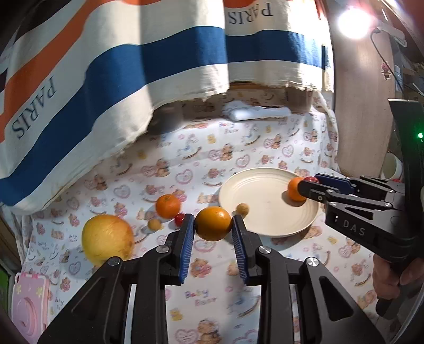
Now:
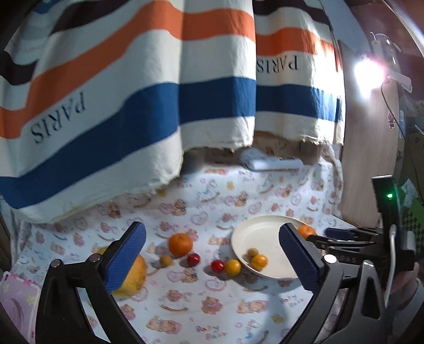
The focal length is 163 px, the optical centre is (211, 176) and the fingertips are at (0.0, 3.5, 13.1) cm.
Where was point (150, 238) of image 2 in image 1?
[138, 204]
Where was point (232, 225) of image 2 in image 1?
[220, 180]
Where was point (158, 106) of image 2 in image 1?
[115, 68]
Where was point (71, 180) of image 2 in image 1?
[54, 162]
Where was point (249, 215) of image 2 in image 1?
[238, 169]
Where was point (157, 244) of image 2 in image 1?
[146, 209]
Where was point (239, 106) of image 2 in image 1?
[206, 54]
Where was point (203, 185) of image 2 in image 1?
[182, 141]
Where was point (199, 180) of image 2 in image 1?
[177, 137]
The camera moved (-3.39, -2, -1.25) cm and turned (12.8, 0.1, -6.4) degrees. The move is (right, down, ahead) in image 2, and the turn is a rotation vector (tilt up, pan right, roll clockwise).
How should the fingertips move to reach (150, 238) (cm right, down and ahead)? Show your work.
Same point in image 1: (138, 204)
Lens distortion: noticeable, but triangulation still works here
Without the rotation = (138, 204) rotated by (-12.8, -0.1, 6.4) degrees = (128, 234)
Shift in x = 128 − 150 = -22 px
Pixels from centre = 128 − 211 = -83 px
Depth = (focal length × move right − pixels from centre × move ahead) ÷ shift = (163 × (-3.39) − (-83) × (-1.25)) ÷ (-22) = (-552.57 − 103.75) ÷ (-22) = -656.32 ÷ (-22) = 29.8 cm
Right of the camera ≈ -12.5 cm
Down from the camera ≈ 12.7 cm
From the fingertips = (right, down, depth) − fingertips = (-12.5, 12.7, 29.8) − (0.0, 3.5, 13.1) = (-12.5, 9.2, 16.7) cm
Is that point where the fingertips would close? no
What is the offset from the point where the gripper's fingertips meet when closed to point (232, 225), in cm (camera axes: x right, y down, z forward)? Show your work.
Same point in image 1: (220, 180)
Lens distortion: small
Without the rotation = (220, 180) rotated by (-12.8, -0.1, 6.4) degrees = (217, 218)
Shift in x = 217 − 232 = -15 px
Pixels from centre = 217 − 211 = 6 px
Depth = (focal length × move right − pixels from centre × move ahead) ÷ shift = (163 × (-3.39) − 6 × (-1.25)) ÷ (-15) = (-552.57 − (-7.5)) ÷ (-15) = -545.07 ÷ (-15) = 36.3 cm
Right of the camera ≈ 4.9 cm
Down from the camera ≈ 11.3 cm
From the fingertips = (right, down, depth) − fingertips = (4.9, 11.3, 36.3) − (0.0, 3.5, 13.1) = (4.9, 7.8, 23.2) cm
Is that point where the fingertips would close? no
